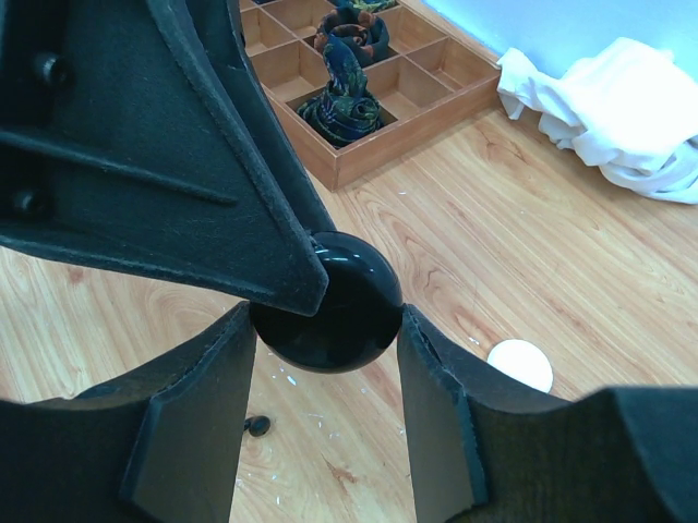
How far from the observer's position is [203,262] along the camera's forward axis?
11.0cm

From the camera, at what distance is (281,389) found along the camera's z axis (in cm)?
31.2

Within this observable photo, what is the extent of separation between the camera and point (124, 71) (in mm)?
93

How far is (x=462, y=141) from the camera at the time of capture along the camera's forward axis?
1.603 feet

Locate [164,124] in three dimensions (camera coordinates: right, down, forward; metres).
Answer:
(-0.042, -0.031, 0.098)

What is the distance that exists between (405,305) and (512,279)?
27.7 cm

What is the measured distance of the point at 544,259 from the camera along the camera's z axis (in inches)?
16.02

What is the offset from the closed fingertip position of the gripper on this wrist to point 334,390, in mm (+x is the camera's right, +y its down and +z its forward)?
(-2, 79, 167)

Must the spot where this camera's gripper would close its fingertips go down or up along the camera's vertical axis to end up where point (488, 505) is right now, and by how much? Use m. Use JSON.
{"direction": "down", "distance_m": 0.019}

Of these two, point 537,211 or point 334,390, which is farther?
point 537,211

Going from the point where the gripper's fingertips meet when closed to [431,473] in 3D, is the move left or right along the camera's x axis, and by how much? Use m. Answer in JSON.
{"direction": "right", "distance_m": 0.026}

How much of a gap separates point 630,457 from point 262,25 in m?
0.588

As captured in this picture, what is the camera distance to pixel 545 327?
365mm

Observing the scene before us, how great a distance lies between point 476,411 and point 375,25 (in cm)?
51.5

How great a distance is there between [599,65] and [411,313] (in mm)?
438

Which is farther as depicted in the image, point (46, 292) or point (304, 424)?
point (46, 292)

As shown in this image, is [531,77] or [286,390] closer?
[286,390]

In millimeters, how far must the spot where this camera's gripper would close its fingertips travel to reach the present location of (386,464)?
192

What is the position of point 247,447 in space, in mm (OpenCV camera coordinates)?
(-67, 129, 288)

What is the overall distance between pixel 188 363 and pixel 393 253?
1.022ft

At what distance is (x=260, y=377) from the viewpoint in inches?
12.43

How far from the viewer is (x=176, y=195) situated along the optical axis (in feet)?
0.340

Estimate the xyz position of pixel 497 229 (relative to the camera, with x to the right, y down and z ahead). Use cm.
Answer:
(15.1, -2.9, 42.1)

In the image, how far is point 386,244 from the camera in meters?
0.396

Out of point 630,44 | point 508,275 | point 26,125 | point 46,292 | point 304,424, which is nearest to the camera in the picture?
point 26,125

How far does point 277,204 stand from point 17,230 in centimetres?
5.9

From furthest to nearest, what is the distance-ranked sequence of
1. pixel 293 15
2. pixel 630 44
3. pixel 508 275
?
pixel 293 15 > pixel 630 44 > pixel 508 275
